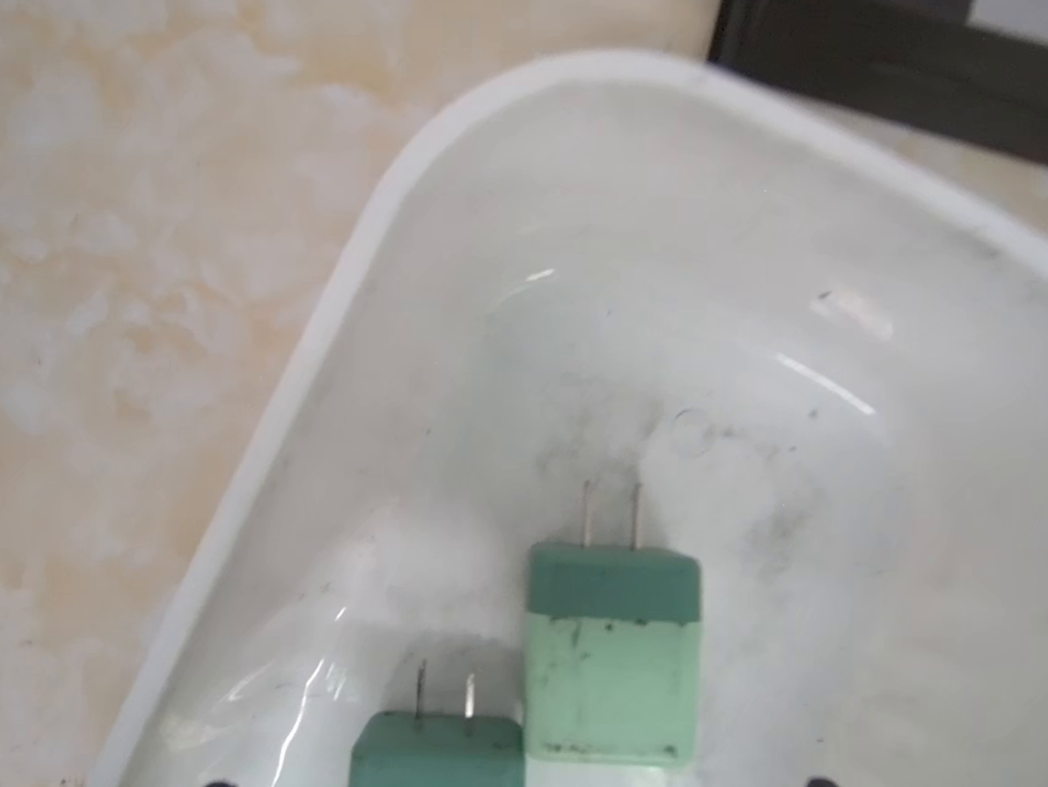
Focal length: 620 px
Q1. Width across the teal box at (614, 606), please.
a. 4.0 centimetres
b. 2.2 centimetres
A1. a. 4.0 centimetres

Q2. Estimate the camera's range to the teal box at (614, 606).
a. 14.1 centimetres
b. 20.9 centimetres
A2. a. 14.1 centimetres

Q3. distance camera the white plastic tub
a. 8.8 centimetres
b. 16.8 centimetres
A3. b. 16.8 centimetres

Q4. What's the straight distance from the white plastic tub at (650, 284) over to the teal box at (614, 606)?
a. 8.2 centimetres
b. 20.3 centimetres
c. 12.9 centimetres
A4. a. 8.2 centimetres

